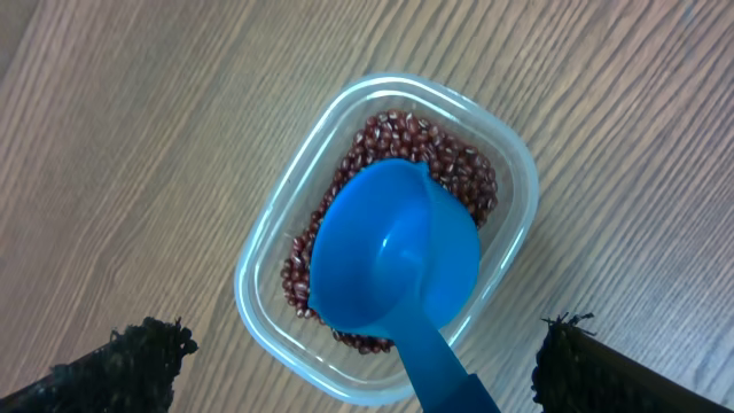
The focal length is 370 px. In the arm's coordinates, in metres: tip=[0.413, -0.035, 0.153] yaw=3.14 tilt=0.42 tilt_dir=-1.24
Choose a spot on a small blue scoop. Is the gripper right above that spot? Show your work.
Small blue scoop: at (396, 247)
Going straight down, the gripper lands at: (390, 272)
Offset right in the image ≈ 0.003 m
Offset up in the image ≈ 0.012 m
Image right, in the arm's axes = (cos(yaw), sin(yaw)) = (cos(3.14), sin(3.14)) = (-1.000, 0.002)
Image up, in the arm's axes = (-sin(yaw), cos(yaw)) = (-0.002, -1.000)
Move = offset right × image right + offset up × image up = 0.003 × (-1.000, 0.002) + 0.012 × (-0.002, -1.000) = (-0.003, -0.012) m
Target = tip + move = (0.413, -0.035) + (-0.003, -0.012) = (0.410, -0.047) m
Length of the move = √((-0.003)² + (-0.012)²) = 0.012 m
Lined up (within 0.02 m)? 0.012 < 0.02, so yes
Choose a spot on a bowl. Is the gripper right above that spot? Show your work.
Bowl: at (365, 380)
Going straight down, the gripper lands at: (390, 272)
Offset right in the image ≈ -0.013 m
Offset up in the image ≈ -0.059 m
Image right, in the arm's axes = (cos(yaw), sin(yaw)) = (cos(3.14), sin(3.14)) = (-1.000, 0.002)
Image up, in the arm's axes = (-sin(yaw), cos(yaw)) = (-0.002, -1.000)
Move = offset right × image right + offset up × image up = -0.013 × (-1.000, 0.002) + (-0.059) × (-0.002, -1.000) = (0.013, 0.059) m
Target = tip + move = (0.413, -0.035) + (0.013, 0.059) = (0.426, 0.024) m
Length of the move = √(0.013² + 0.059²) = 0.060 m
Lined up (within 0.02 m)? 0.060 ≥ 0.02, so no
